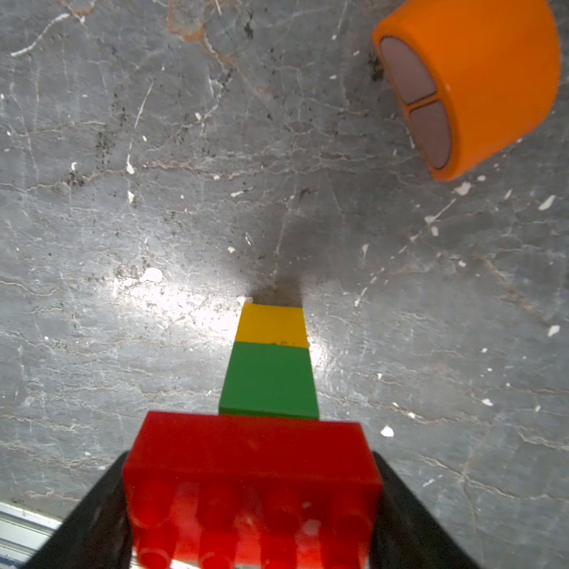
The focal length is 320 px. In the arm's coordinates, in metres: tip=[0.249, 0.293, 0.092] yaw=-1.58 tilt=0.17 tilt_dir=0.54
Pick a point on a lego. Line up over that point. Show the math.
Lego: pixel (246, 490)
Where the gripper would land: (255, 467)
Error right in the picture ≈ -0.001 m
Error up in the picture ≈ 0.009 m, ignoring height (the point only appears below the landing spot because of the viewpoint)
Picture right, in the arm's axes = (cos(yaw), sin(yaw)) = (cos(-1.58), sin(-1.58)) = (-0.009, -1.000)
Picture up, in the arm's axes = (-sin(yaw), cos(yaw)) = (1.000, -0.009)
Move = error right × picture right + error up × picture up = -0.001 × (-0.009, -1.000) + 0.009 × (1.000, -0.009) = (0.009, 0.001) m
Goal = tip + move = (0.249, 0.293) + (0.009, 0.001) = (0.258, 0.294) m
Distance to move = √(0.009² + 0.001²) = 0.009 m
Lined up before the move (within 0.02 m)? 0.009 < 0.02, so yes
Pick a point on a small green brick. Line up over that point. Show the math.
Small green brick: pixel (268, 388)
Where the gripper would land: (255, 467)
Error right in the picture ≈ 0.003 m
Error up in the picture ≈ 0.012 m
Picture right, in the arm's axes = (cos(yaw), sin(yaw)) = (cos(-1.58), sin(-1.58)) = (-0.009, -1.000)
Picture up, in the arm's axes = (-sin(yaw), cos(yaw)) = (1.000, -0.009)
Move = error right × picture right + error up × picture up = 0.003 × (-0.009, -1.000) + 0.012 × (1.000, -0.009) = (0.012, -0.003) m
Goal = tip + move = (0.249, 0.293) + (0.012, -0.003) = (0.261, 0.290) m
Distance to move = √(0.012² + (-0.003)²) = 0.012 m
Lined up before the move (within 0.02 m)? 0.012 < 0.02, so yes
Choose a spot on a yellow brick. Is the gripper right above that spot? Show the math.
Yellow brick: pixel (268, 325)
Where the gripper would land: (255, 467)
Error right in the picture ≈ 0.001 m
Error up in the picture ≈ 0.015 m
Picture right, in the arm's axes = (cos(yaw), sin(yaw)) = (cos(-1.58), sin(-1.58)) = (-0.009, -1.000)
Picture up, in the arm's axes = (-sin(yaw), cos(yaw)) = (1.000, -0.009)
Move = error right × picture right + error up × picture up = 0.001 × (-0.009, -1.000) + 0.015 × (1.000, -0.009) = (0.015, -0.001) m
Goal = tip + move = (0.249, 0.293) + (0.015, -0.001) = (0.264, 0.292) m
Distance to move = √(0.015² + (-0.001)²) = 0.015 m
Lined up (within 0.02 m)? 0.015 < 0.02, so yes
